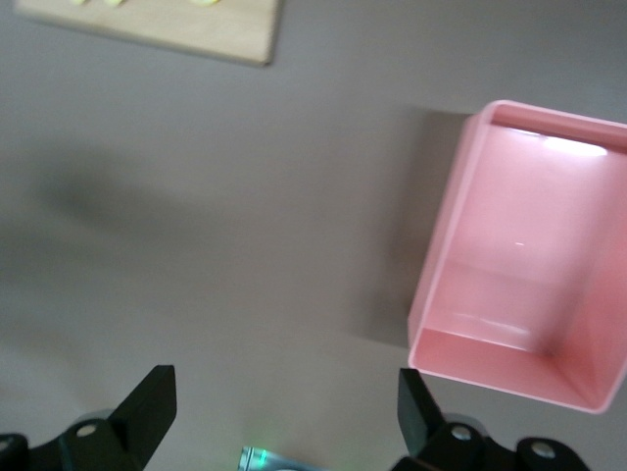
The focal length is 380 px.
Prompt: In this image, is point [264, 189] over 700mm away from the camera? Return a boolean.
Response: False

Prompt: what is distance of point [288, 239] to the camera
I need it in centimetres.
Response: Roughly 54.2cm

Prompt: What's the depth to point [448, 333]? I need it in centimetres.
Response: Roughly 55.0cm

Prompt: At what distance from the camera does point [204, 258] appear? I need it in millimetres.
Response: Roughly 566mm

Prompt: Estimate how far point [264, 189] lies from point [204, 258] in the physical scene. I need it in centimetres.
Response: Roughly 14.1cm

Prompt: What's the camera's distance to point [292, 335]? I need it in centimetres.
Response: Roughly 58.4cm

